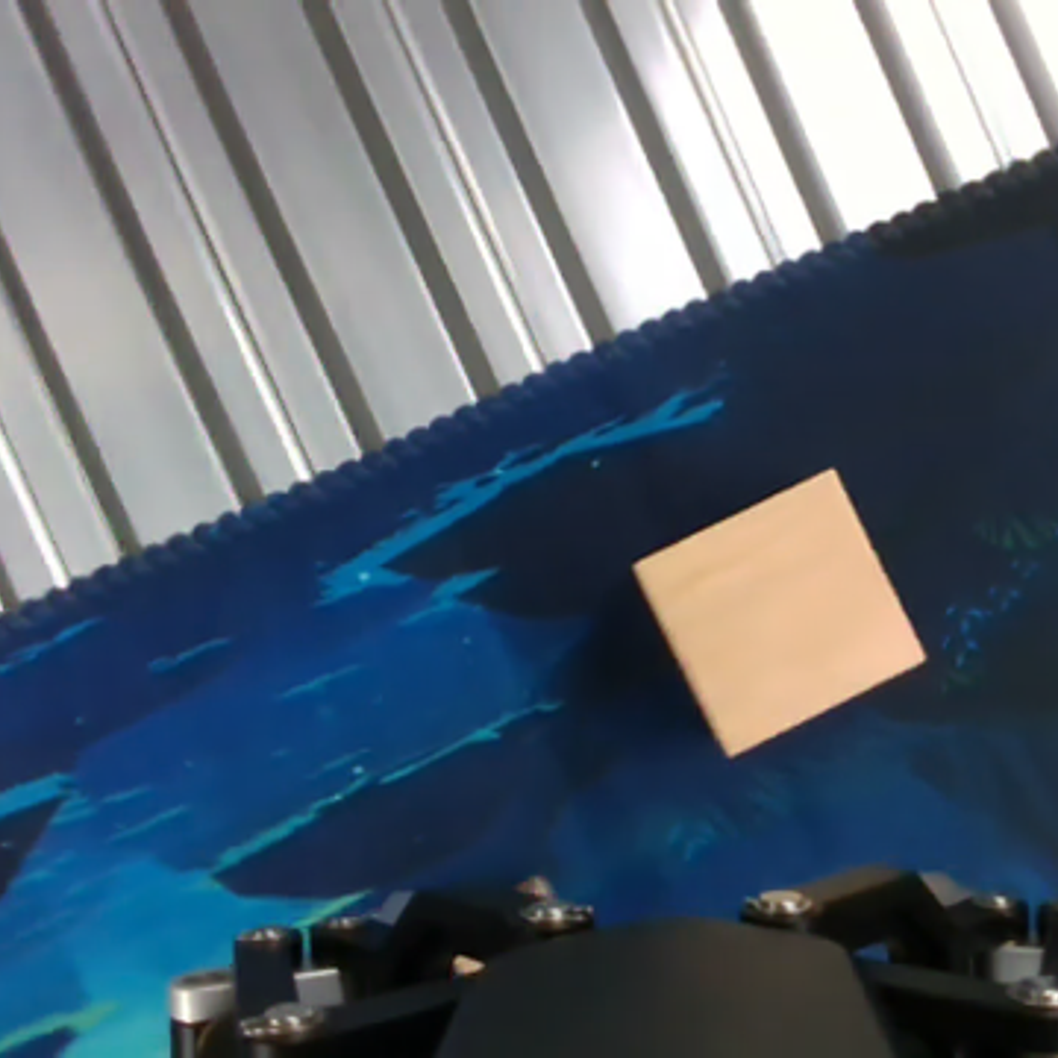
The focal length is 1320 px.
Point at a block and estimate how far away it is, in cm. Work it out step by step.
Position in the image: (780, 612)
Edge pixels: (677, 663), (880, 564)
Apparent size = sqrt((880 - 677)^2 + (663 - 564)^2) = 226 px
Real size ≈ 6.2 cm
Depth = focal length * real size / apparent size = 1320 * 6.2 / 226 = 36.2 cm
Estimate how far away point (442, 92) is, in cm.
42.2
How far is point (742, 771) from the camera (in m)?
0.419
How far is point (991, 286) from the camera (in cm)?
42.8
